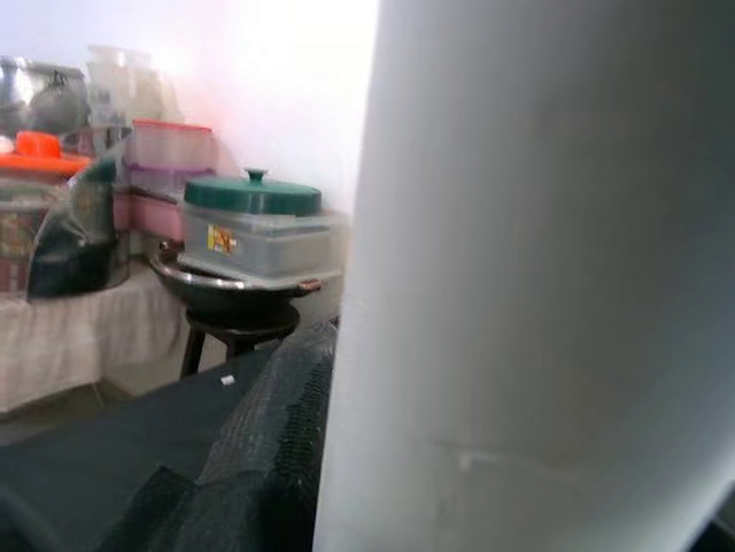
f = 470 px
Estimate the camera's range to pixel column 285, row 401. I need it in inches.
3
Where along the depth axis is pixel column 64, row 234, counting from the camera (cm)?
90
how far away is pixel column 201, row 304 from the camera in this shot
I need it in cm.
92
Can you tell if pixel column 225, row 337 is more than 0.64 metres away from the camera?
Yes.
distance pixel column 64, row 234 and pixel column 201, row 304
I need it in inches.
12
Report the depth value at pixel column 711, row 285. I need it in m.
0.06
